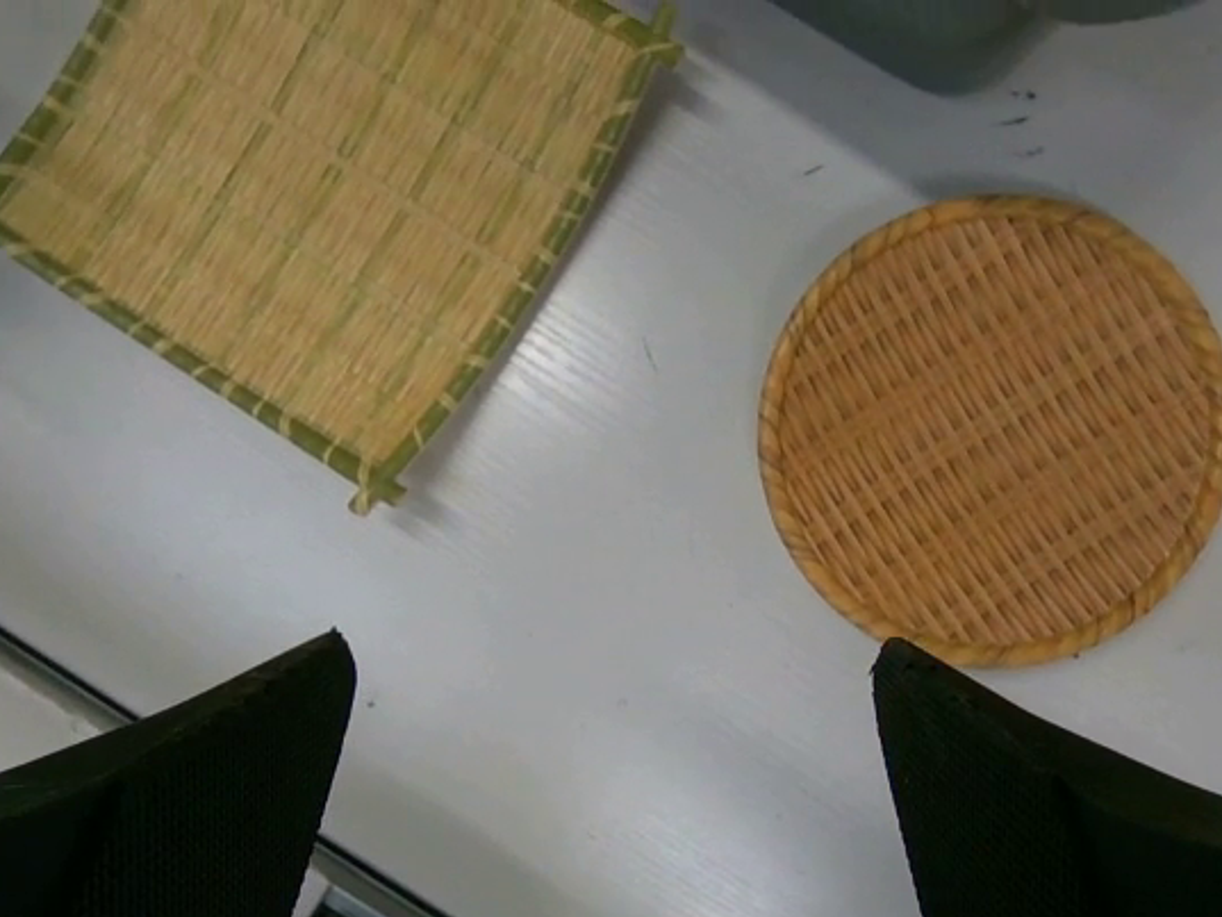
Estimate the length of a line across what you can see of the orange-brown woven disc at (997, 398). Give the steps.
Real size ≈ 17.5 cm
Edge pixels: (997, 199), (997, 663)
Apparent size = 663 - 199 = 464 px
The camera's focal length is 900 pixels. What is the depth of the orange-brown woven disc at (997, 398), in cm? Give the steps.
Depth = focal length × real size / apparent size = 900 × 17.5 / 464 = 33.9 cm
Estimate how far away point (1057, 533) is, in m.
0.342
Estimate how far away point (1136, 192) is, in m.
0.350
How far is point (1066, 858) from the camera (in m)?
0.080
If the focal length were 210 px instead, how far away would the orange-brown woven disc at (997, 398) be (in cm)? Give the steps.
Depth = focal length × real size / apparent size = 210 × 17.5 / 464 = 7.9 cm
